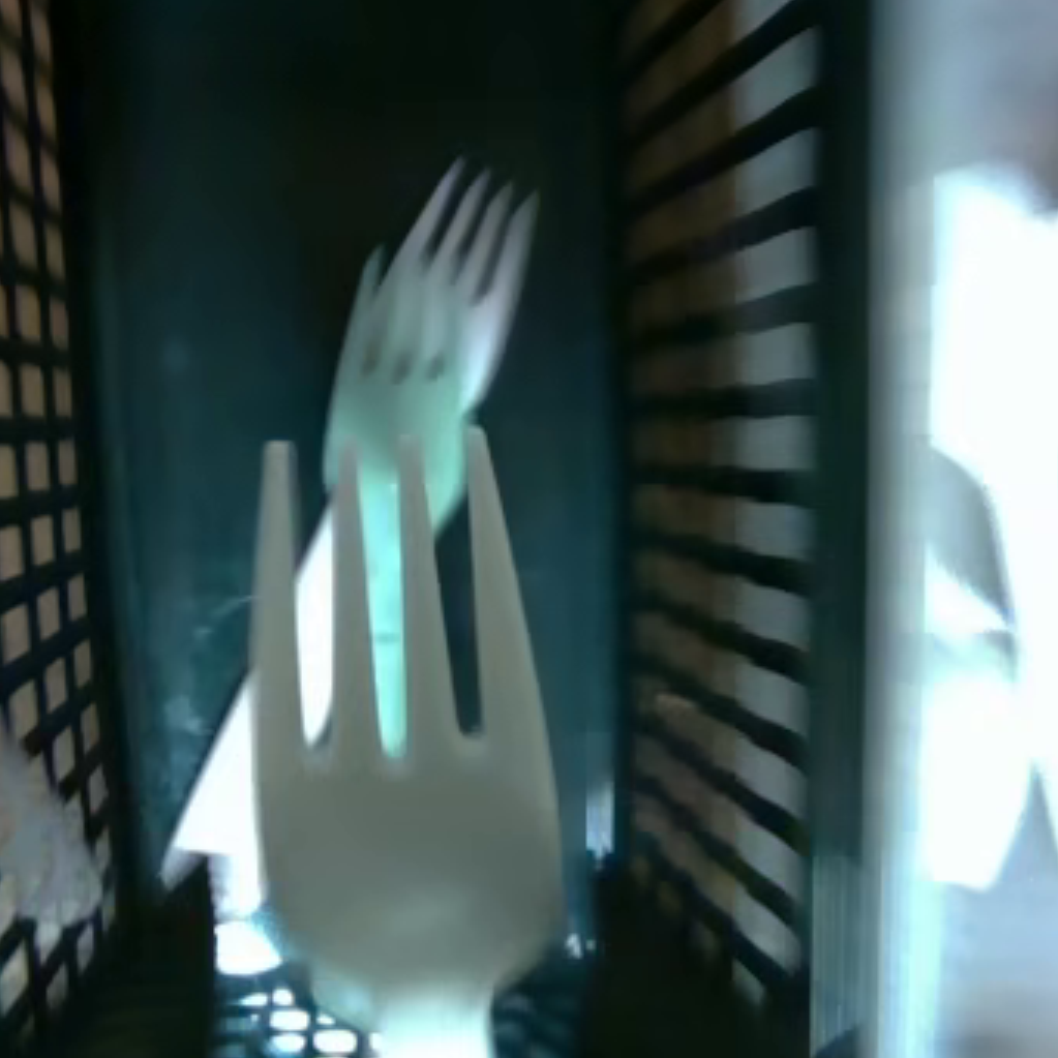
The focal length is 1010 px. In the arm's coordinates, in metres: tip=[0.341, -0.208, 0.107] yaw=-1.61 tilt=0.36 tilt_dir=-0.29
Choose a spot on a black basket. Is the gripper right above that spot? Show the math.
Black basket: at (122, 159)
Spot straight below the gripper: (341, 652)
Gap right in the picture ≈ -0.042 m
Gap up in the picture ≈ 0.096 m
Picture right, in the arm's axes = (cos(yaw), sin(yaw)) = (cos(-1.61), sin(-1.61)) = (-0.039, -0.999)
Picture up, in the arm's axes = (-sin(yaw), cos(yaw)) = (0.999, -0.039)
Move = gap right · picture right + gap up · picture up = -0.042 · (-0.039, -0.999) + 0.096 · (0.999, -0.039) = (0.098, 0.038) m
New position = tip + move = (0.341, -0.208) + (0.098, 0.038) = (0.439, -0.170) m
Distance to move = √(0.098² + 0.038²) = 0.105 m
Lined up (within 0.02 m)? 0.105 ≥ 0.02, so no
